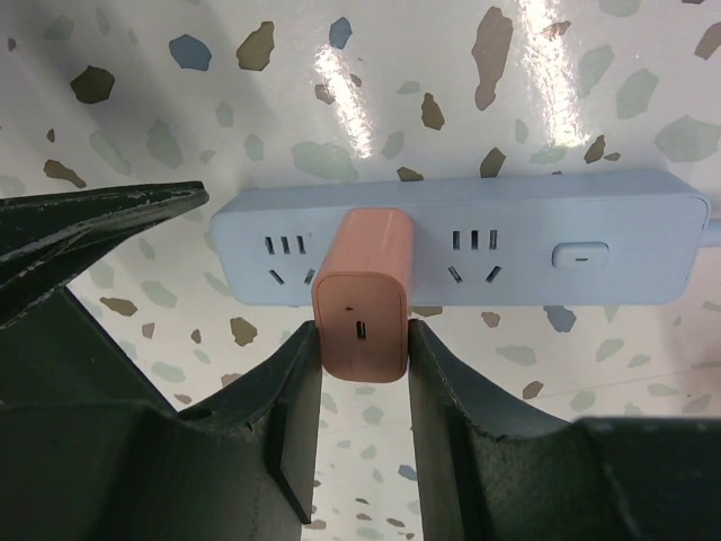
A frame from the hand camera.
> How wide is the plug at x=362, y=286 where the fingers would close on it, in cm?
About 2.8cm
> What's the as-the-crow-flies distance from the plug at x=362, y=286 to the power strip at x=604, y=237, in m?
About 0.087m
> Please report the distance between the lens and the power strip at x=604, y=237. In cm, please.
About 14.8cm
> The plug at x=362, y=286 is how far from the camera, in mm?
About 121mm
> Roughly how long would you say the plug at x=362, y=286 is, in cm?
About 5.6cm
